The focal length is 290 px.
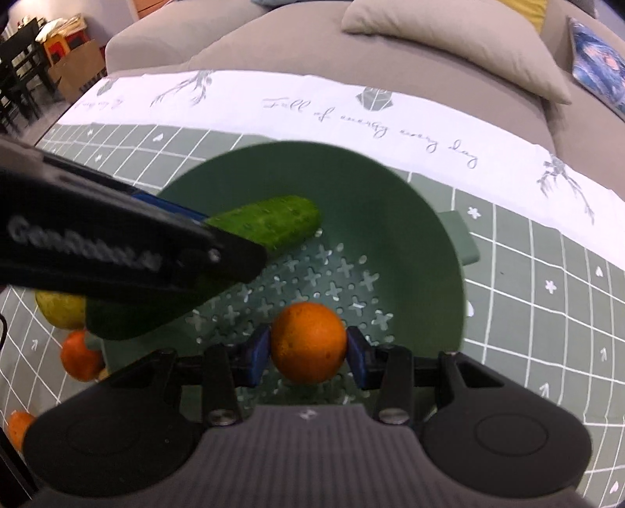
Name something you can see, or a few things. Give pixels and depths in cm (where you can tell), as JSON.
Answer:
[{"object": "colander", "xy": [390, 203], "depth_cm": 17.7}, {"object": "yellow fruit", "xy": [58, 312], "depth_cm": 16.9}, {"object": "cardboard box", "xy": [74, 66]}, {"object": "cloth", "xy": [547, 312], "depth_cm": 19.7}]

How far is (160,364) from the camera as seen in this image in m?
0.077

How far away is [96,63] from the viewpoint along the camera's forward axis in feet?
3.614

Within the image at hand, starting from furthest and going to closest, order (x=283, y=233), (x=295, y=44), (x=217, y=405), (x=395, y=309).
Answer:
1. (x=295, y=44)
2. (x=395, y=309)
3. (x=283, y=233)
4. (x=217, y=405)

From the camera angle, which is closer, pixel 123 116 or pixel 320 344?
pixel 320 344

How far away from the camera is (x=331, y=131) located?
303 mm

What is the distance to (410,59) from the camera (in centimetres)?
37.6

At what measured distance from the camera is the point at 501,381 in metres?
0.064

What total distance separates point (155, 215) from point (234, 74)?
0.425m

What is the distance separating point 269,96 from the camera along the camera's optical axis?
34.3cm

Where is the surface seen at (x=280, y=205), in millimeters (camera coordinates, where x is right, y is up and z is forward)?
(-16, 33, 166)

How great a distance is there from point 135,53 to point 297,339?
0.755 meters

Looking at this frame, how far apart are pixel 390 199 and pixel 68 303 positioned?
25.4cm

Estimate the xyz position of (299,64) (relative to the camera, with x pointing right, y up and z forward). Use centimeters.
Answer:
(-1.4, 31.3, 38.5)

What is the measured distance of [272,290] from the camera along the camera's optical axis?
8.73 inches

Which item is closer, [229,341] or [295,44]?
[229,341]

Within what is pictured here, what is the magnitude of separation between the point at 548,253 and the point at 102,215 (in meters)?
0.337

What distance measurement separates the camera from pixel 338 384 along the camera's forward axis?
0.188 meters
